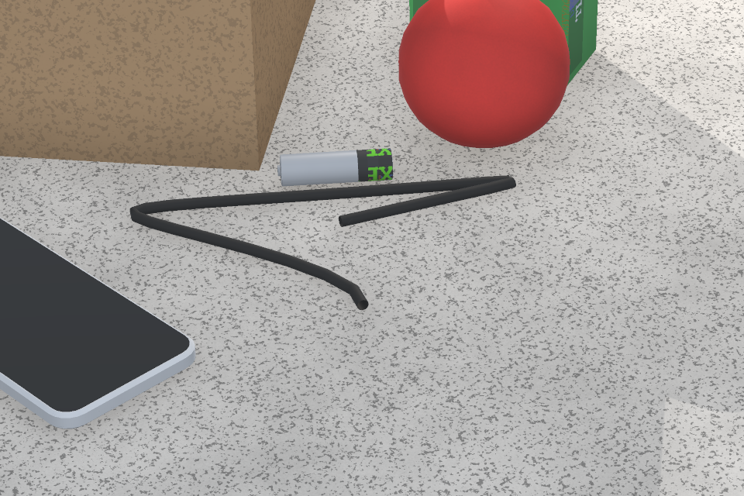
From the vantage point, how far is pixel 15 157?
110.7cm

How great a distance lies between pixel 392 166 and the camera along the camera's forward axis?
3.530 ft

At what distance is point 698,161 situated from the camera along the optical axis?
1093 mm

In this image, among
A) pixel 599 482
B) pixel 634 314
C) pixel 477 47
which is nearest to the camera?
pixel 599 482

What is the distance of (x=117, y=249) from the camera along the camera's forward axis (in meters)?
1.042

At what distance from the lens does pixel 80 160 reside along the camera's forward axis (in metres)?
1.104

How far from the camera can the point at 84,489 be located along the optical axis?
0.907 metres

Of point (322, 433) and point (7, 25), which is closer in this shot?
point (322, 433)

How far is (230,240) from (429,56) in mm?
123

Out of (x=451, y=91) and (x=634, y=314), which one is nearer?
(x=634, y=314)

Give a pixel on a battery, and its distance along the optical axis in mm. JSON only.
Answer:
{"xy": [335, 167], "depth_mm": 1074}

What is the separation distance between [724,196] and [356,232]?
165mm

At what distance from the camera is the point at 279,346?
0.980 m

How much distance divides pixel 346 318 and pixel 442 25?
15.3 cm

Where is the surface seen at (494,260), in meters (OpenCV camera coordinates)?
(0.052, 0.005, 1.029)

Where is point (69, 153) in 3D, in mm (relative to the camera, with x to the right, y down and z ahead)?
(-138, -43, 1102)

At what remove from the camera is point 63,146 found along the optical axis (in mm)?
1101
